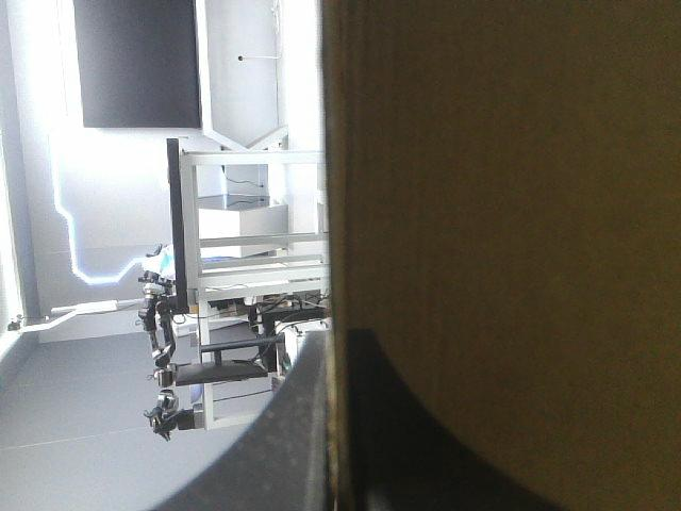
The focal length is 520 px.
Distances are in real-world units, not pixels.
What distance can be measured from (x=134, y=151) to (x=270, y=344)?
2.982 m

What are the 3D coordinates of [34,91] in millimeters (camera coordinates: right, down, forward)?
(-2656, -1221, 4682)

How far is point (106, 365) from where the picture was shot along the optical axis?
15.666 feet

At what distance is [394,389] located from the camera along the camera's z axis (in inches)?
3.49

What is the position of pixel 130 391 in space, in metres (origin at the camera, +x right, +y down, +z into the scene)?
(-1.665, 1.309, 4.289)

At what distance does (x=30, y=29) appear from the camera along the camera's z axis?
4618mm

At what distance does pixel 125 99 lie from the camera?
4709mm

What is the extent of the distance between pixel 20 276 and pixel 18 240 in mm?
317

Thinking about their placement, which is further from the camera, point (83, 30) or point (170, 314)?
point (83, 30)

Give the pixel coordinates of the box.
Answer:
(500,213)

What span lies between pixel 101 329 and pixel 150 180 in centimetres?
171.0

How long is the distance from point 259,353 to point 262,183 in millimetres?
2846

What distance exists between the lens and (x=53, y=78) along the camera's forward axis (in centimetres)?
469.6

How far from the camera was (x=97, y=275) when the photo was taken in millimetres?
4894

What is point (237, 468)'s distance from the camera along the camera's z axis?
0.068 metres

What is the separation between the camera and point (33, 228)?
4.776m

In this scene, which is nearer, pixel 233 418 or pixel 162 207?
pixel 233 418

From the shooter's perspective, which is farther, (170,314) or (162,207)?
(162,207)
